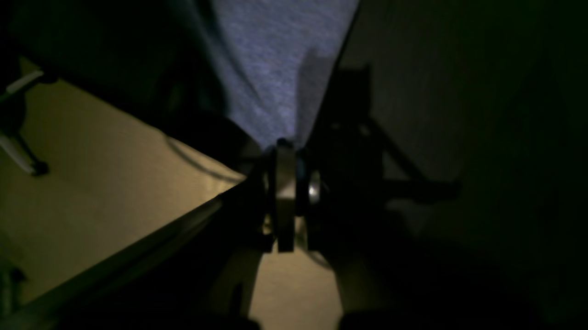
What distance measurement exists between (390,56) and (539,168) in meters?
0.129

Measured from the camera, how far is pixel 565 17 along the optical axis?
6.10 inches

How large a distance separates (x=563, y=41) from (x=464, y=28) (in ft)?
0.206

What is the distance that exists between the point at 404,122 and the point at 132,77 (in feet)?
0.687

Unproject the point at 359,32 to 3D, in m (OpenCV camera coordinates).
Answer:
(0.044, -0.090, 0.170)

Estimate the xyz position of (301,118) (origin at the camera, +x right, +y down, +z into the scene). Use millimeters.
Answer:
(5, -35, 185)

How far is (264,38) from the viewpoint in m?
0.179

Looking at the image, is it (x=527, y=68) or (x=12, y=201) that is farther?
(x=12, y=201)

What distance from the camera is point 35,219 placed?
22.7 centimetres

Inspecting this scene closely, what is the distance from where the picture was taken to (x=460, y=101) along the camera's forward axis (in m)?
0.170

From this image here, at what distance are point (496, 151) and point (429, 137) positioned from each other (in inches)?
1.81

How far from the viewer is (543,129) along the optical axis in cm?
16.7

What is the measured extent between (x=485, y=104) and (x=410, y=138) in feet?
0.172

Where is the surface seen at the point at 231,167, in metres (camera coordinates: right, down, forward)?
(-0.049, 0.002, 0.197)

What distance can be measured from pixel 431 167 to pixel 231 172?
0.148 m

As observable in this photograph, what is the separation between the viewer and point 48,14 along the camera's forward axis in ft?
0.649

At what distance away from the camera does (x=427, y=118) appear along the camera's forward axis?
0.174 m

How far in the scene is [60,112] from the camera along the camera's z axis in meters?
0.206

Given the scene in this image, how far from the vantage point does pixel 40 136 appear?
212mm
